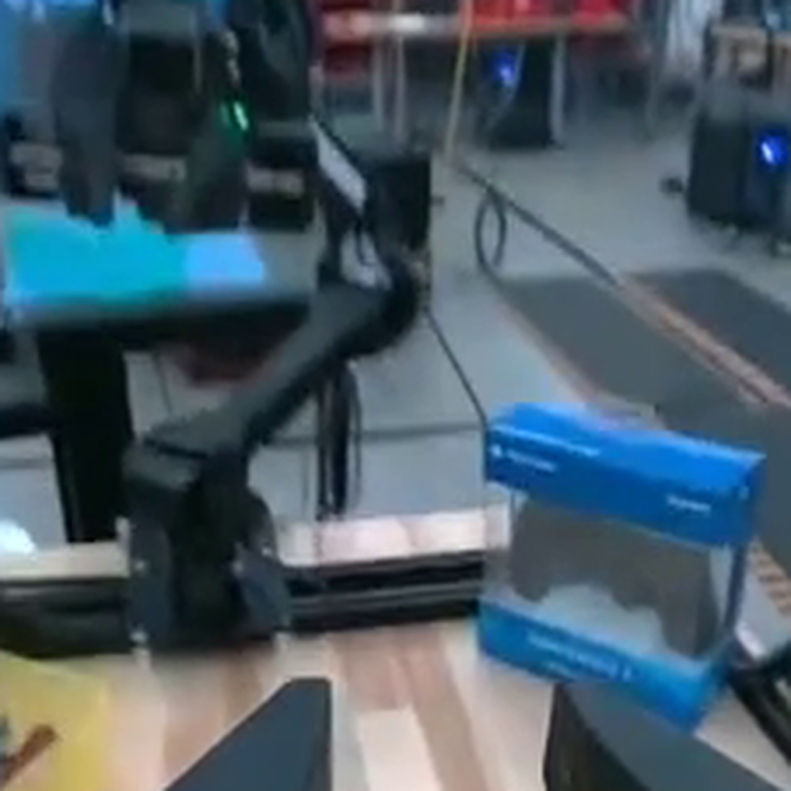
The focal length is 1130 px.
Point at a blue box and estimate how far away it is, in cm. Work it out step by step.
Location: (624, 526)
Opposite edges: (493, 535), (739, 590)
Size in pixels = √((739 − 493)² + (590 − 535)²) = 252 px
Real size ≈ 16.8 cm
Depth = focal length × real size ÷ size in pixels = 1130 × 16.8 ÷ 252 = 75.3 cm
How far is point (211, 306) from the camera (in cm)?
116.9
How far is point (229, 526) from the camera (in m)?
0.830
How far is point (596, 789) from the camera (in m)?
0.087
